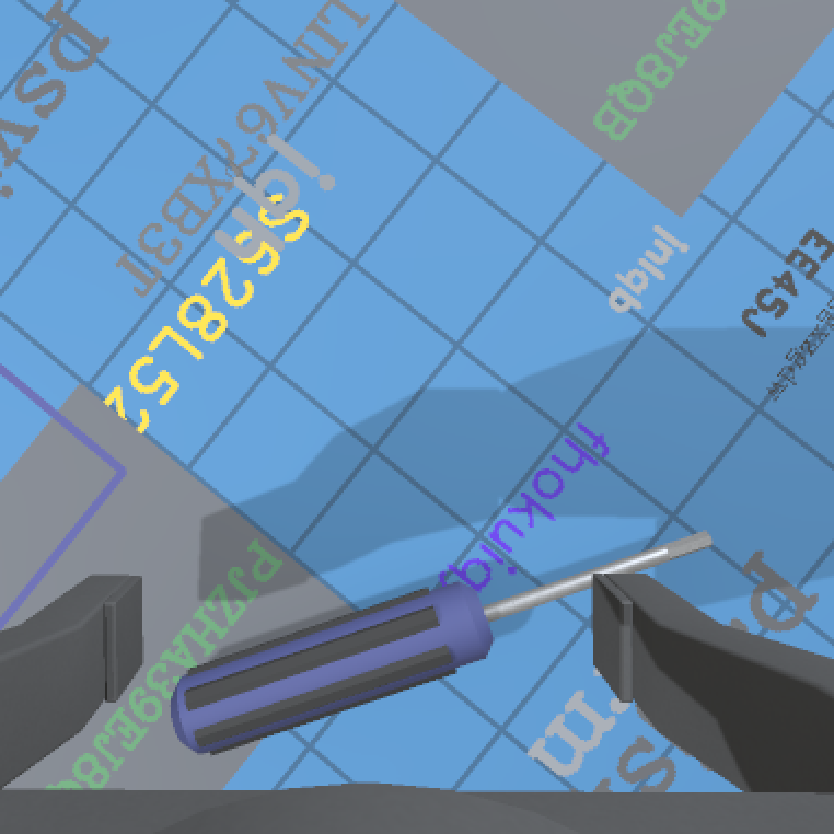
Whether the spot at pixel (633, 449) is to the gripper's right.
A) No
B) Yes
B)

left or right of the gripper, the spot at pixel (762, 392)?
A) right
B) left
A)

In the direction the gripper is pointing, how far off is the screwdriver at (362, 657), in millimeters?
5 mm

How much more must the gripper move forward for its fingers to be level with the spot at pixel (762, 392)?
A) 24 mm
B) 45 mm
A)

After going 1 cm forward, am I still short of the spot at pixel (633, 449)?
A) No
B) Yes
B)

